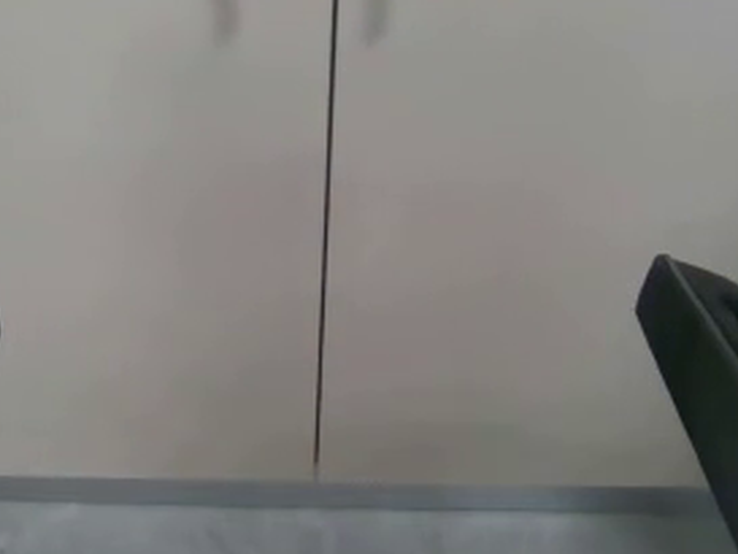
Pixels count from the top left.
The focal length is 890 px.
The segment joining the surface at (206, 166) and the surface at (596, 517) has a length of 54 centimetres.
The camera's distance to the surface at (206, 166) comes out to 52 centimetres.
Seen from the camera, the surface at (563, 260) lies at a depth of 58 centimetres.
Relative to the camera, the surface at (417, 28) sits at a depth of 47 centimetres.
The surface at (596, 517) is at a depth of 85 centimetres.
